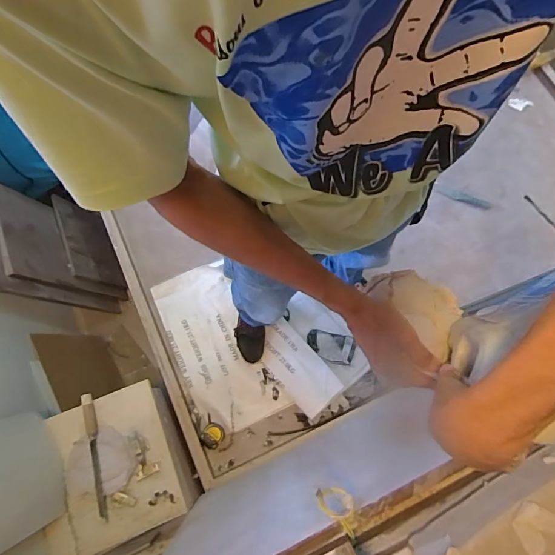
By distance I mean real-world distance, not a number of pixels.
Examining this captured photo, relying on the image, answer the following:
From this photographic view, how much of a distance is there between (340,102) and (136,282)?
121.5 centimetres

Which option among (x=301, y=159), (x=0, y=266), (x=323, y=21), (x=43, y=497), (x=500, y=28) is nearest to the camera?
(x=323, y=21)

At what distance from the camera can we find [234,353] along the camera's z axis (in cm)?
129.4

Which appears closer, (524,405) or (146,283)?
(524,405)

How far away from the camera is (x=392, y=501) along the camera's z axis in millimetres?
531

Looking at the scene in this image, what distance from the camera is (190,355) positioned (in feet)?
4.227

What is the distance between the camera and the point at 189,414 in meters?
1.231

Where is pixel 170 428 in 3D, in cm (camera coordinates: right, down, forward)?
(-32.0, 45.2, 113.7)

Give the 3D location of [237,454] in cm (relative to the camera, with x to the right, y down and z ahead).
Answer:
(-13.0, 57.1, 122.9)

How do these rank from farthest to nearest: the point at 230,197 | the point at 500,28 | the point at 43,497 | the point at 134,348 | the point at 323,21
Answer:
the point at 134,348
the point at 43,497
the point at 230,197
the point at 500,28
the point at 323,21

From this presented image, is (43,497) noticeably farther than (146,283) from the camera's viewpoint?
No

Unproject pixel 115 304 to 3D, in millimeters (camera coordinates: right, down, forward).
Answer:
(-696, 116, 1635)

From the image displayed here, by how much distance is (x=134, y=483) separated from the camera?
3.285 feet

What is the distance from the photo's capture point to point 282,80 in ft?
0.718

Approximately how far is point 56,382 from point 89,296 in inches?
13.12

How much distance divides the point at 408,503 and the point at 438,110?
52.9 cm

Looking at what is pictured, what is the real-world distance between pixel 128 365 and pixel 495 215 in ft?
5.261

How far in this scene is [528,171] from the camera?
1.495 meters

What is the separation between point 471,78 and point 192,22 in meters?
0.182

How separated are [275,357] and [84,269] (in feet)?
2.628

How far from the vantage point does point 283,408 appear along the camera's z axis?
4.127 feet

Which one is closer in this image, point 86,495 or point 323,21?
point 323,21

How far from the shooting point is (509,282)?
1.379 m
